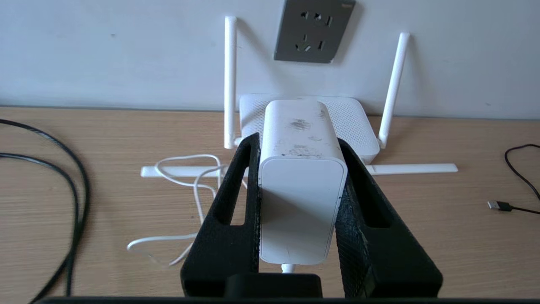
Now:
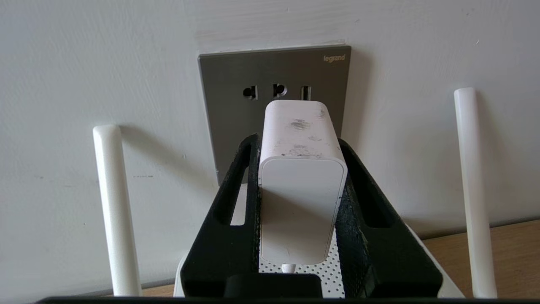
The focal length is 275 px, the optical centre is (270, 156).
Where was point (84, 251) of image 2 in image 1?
[193, 83]
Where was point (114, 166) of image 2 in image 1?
[233, 39]
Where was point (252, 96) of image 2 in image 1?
[304, 17]
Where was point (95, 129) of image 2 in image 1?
[226, 18]
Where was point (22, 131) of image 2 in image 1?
[191, 11]
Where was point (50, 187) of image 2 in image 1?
[192, 43]
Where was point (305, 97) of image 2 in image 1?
[327, 23]
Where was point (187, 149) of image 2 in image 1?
[263, 37]
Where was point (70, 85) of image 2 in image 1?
out of view
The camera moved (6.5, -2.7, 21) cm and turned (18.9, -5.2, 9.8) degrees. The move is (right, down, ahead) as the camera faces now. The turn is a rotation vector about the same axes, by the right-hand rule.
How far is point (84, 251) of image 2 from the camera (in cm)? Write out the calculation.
In image 1: (193, 83)
Lens distortion: small
With the camera's turn undone = (193, 83) rotated by (-18.9, 5.2, -9.8) degrees = (218, 187)
Disparity in x = 218 - 84 = 134 px
Pixels from centre = 218 - 270 = -52 px
Depth = (focal length × move right - pixels from centre × move ahead) / disparity = (275 × 6.5 - (-52) × 21) / 134 = (1787.5 - (-1092)) / 134 = 2879.5 / 134 = 21.5 cm
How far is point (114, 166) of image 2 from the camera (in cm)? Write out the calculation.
In image 1: (233, 39)
Lens distortion: small
With the camera's turn undone = (233, 39) rotated by (-18.9, 5.2, -9.8) degrees = (250, 141)
Disparity in x = 250 - 114 = 136 px
Pixels from centre = 250 - 270 = -20 px
Depth = (focal length × move right - pixels from centre × move ahead) / disparity = (275 × 6.5 - (-20) × 21) / 136 = (1787.5 - (-420)) / 136 = 2207.5 / 136 = 16.2 cm
